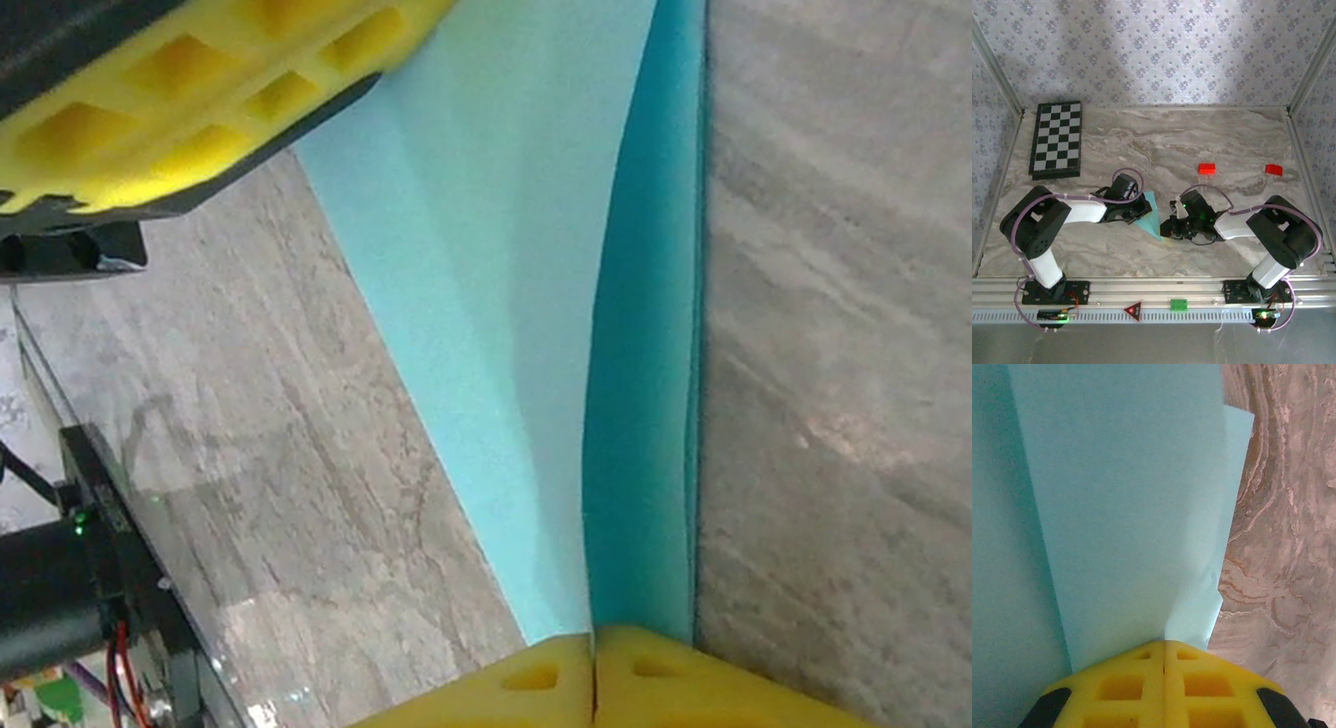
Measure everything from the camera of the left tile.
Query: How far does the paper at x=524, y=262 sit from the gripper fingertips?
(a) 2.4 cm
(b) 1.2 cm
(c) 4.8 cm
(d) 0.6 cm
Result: (c)
